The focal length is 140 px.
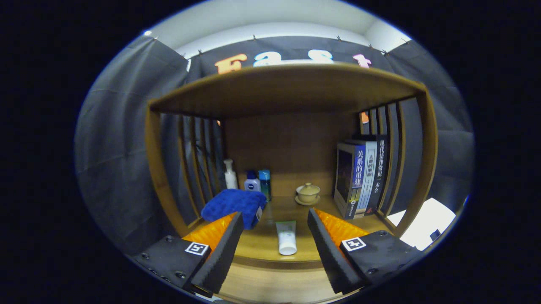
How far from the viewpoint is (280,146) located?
58.7 centimetres

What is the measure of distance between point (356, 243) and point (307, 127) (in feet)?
1.766

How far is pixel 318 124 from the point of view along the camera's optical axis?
539mm

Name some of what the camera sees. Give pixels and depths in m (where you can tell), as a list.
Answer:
- top board [287,84]
- white pump bottle [230,175]: 0.571 m
- wooden countertop [262,245]
- white tube [287,237]
- blue folded cloth [234,205]: 0.422 m
- lidded cream cup [307,193]

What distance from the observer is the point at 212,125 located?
0.556m

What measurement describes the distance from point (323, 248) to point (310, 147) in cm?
52.4

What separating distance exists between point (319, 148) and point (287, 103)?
0.276m

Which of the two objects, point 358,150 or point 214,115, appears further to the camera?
point 214,115

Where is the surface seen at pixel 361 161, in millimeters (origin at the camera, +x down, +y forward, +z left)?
(14, 329, -240)

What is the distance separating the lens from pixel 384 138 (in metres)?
0.303

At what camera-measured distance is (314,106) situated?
1.365ft

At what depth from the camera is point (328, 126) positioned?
535 mm

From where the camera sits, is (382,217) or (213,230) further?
(382,217)

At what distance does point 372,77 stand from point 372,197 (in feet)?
1.274

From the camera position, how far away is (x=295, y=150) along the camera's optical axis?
0.583 metres

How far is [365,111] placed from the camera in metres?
0.430

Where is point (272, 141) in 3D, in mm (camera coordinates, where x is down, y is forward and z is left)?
(-78, 587, 8)

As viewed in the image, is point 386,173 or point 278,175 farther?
point 278,175
